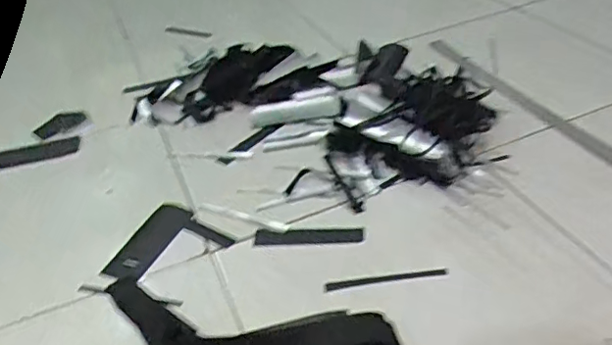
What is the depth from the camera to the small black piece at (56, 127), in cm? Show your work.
Edge pixels: (35, 136), (83, 112)
Actual size across the line of sight ~ 9.5 cm
Size in the image = sqrt((83 - 35)**2 + (136 - 112)**2) = 54 px
Focal length ~ 550 px
Depth = focal length * actual size / size in the image = 550 * 9.5 / 54 = 96.8 cm
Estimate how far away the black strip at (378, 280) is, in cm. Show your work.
Edge pixels: (324, 287), (446, 270)
Actual size across the line of sight ~ 14.5 cm
Size in the image = sqrt((446 - 324)**2 + (287 - 270)**2) = 123 px
Depth = focal length * actual size / size in the image = 550 * 14.5 / 123 = 64.8 cm
